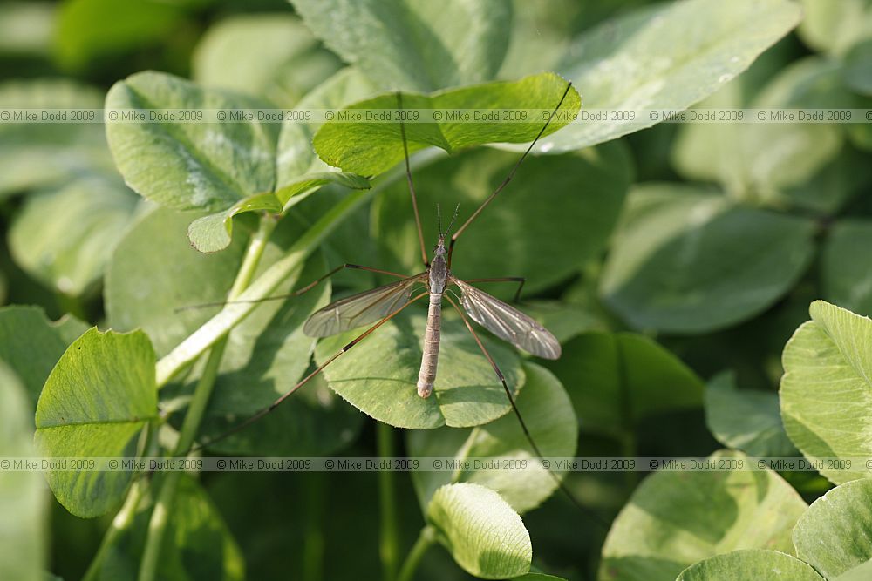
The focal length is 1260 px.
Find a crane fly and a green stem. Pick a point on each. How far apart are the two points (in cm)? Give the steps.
Crane fly: at (438, 292), depth ≈ 21.1 cm
Green stem: at (276, 273), depth ≈ 19.6 cm
Gap across the image ≈ 2.5 cm
Depth gap = 21.1 − 19.6 = 1.5 cm
Total distance = √(gap across the image² + depth gap²) = √(2.5² + 1.5²) = 2.9 cm
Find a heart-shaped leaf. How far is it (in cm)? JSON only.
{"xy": [442, 135], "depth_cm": 18.5}
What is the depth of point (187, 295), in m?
0.21
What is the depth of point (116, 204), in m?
0.26
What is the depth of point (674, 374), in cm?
21.5
